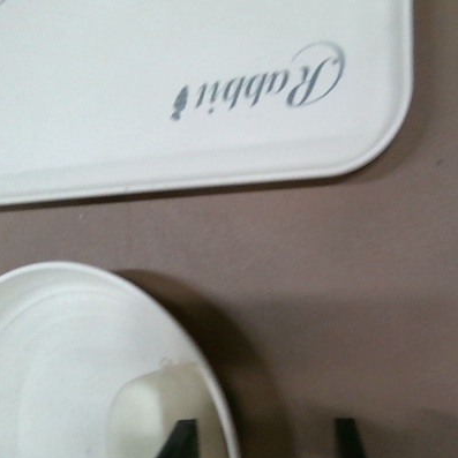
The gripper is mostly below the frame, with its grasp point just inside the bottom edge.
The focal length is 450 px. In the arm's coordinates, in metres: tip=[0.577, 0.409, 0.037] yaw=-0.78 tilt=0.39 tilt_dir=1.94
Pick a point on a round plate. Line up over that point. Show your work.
Round plate: pixel (31, 363)
Spot straight below the gripper: (298, 415)
Gap right in the image ≈ -0.158 m
Gap up in the image ≈ 0.016 m
Image right, in the arm's axes = (cos(yaw), sin(yaw)) = (cos(-0.78), sin(-0.78)) = (0.711, -0.703)
Image up, in the arm's axes = (-sin(yaw), cos(yaw)) = (0.703, 0.711)
Move = gap right × image right + gap up × image up = -0.158 × (0.711, -0.703) + 0.016 × (0.703, 0.711) = (-0.101, 0.122) m
Target = tip + move = (0.577, 0.409) + (-0.101, 0.122) = (0.476, 0.531) m
Distance to move = √((-0.101)² + 0.122²) = 0.158 m
Lined up to begin with (within 0.02 m)? 0.158 ≥ 0.02, so no
